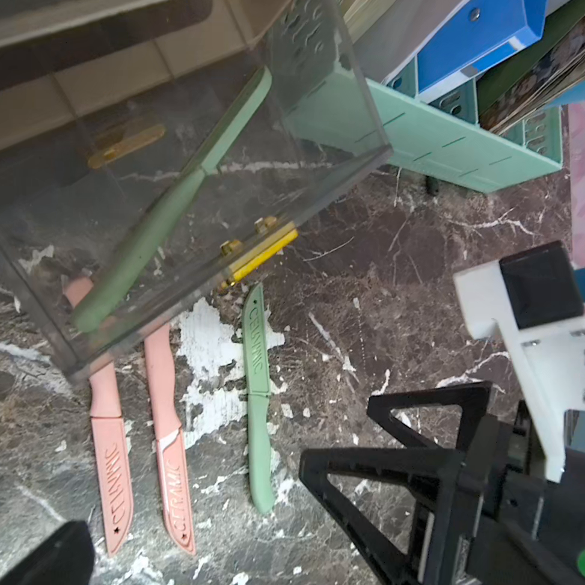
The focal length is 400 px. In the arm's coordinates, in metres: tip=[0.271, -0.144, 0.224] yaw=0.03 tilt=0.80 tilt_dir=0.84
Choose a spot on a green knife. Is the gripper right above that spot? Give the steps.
Green knife: pixel (255, 304)
Going straight down, the gripper lands at: (104, 419)
Gap right in the picture ~ 0.110 m
Gap up in the picture ~ 0.076 m
Picture right, in the arm's axes = (cos(yaw), sin(yaw)) = (cos(0.03), sin(0.03)) = (1.000, 0.030)
Picture up, in the arm's axes = (-sin(yaw), cos(yaw)) = (-0.030, 1.000)
Move = gap right * picture right + gap up * picture up = 0.110 * (1.000, 0.030) + 0.076 * (-0.030, 1.000) = (0.108, 0.079) m
Target = tip + move = (0.271, -0.144) + (0.108, 0.079) = (0.379, -0.065) m
Distance to move = sqrt(0.108**2 + 0.079**2) = 0.134 m
Lined up (within 0.02 m)? 0.134 >= 0.02, so no
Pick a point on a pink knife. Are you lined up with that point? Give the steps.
Pink knife: pixel (110, 447)
Going straight down, the gripper lands at: (104, 419)
Gap right in the picture ~ 0.004 m
Gap up in the picture ~ -0.017 m
Picture right, in the arm's axes = (cos(yaw), sin(yaw)) = (cos(0.03), sin(0.03)) = (1.000, 0.030)
Picture up, in the arm's axes = (-sin(yaw), cos(yaw)) = (-0.030, 1.000)
Move = gap right * picture right + gap up * picture up = 0.004 * (1.000, 0.030) + (-0.017) * (-0.030, 1.000) = (0.005, -0.017) m
Target = tip + move = (0.271, -0.144) + (0.005, -0.017) = (0.276, -0.161) m
Distance to move = sqrt(0.005**2 + (-0.017)**2) = 0.018 m
Lined up (within 0.02 m)? 0.018 < 0.02, so yes
